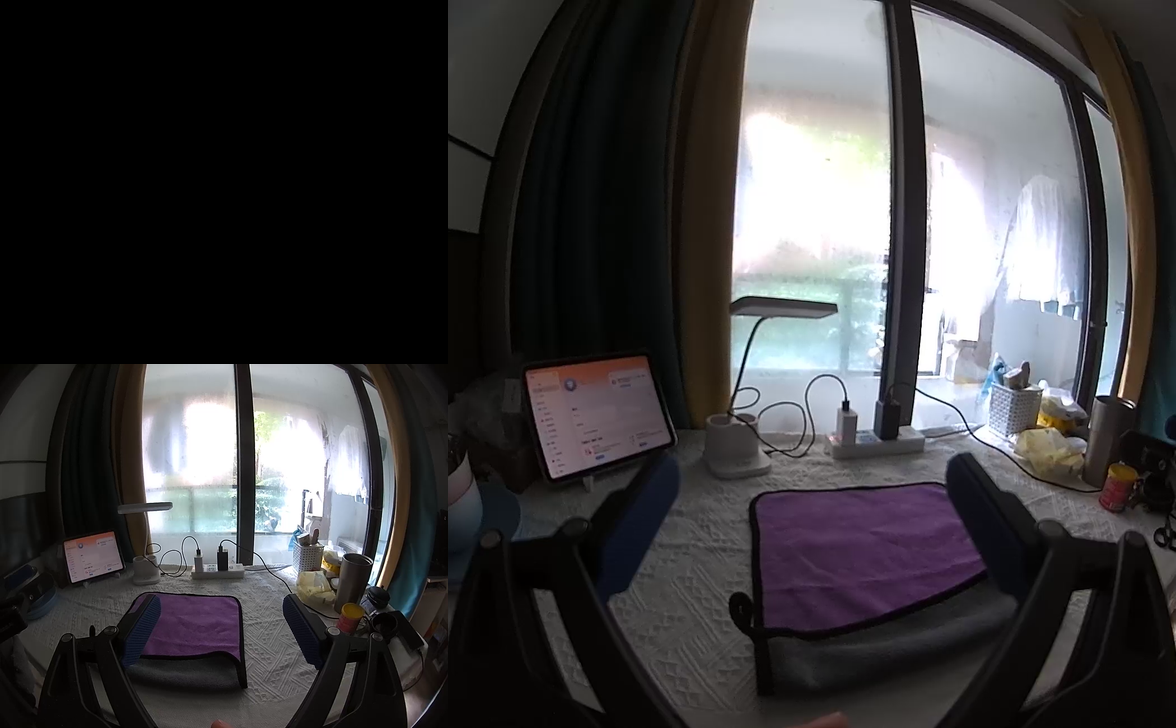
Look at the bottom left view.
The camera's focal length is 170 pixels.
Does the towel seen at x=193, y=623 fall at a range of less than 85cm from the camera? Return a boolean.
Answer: True
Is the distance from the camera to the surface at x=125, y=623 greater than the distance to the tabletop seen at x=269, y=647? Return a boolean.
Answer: False
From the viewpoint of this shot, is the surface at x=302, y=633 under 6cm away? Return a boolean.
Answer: False
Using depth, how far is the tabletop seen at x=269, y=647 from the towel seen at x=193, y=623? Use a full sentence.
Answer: As the crow flies, the tabletop seen at x=269, y=647 to the towel seen at x=193, y=623 is 18.1cm.
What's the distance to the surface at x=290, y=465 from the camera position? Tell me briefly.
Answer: The surface at x=290, y=465 appears at a camera distance of 69.0cm.
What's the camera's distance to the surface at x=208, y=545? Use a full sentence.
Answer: Looking through the camera, the surface at x=208, y=545 is about 82.3cm away.
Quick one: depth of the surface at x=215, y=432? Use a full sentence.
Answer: The z-distance from the camera to the surface at x=215, y=432 is 66.2cm.
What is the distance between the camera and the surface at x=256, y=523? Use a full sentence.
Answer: The distance from the camera to the surface at x=256, y=523 comes out to 77.6cm.
